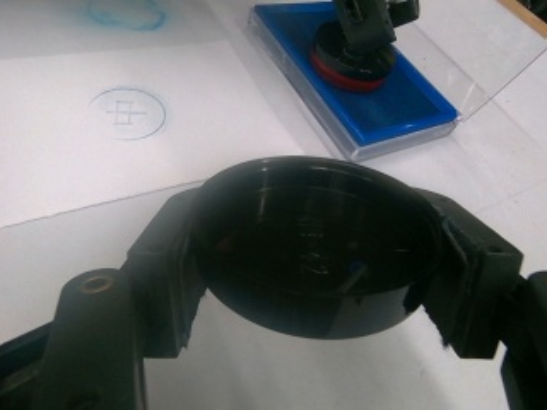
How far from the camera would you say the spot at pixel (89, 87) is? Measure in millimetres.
199 millimetres
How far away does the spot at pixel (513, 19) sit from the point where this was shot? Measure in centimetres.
24.8 centimetres
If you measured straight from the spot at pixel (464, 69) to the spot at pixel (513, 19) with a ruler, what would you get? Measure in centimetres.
5.7 centimetres
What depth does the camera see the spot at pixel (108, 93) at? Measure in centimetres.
20.0 centimetres
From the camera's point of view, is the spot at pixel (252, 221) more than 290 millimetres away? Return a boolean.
false
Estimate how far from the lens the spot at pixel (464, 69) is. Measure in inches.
11.9 inches
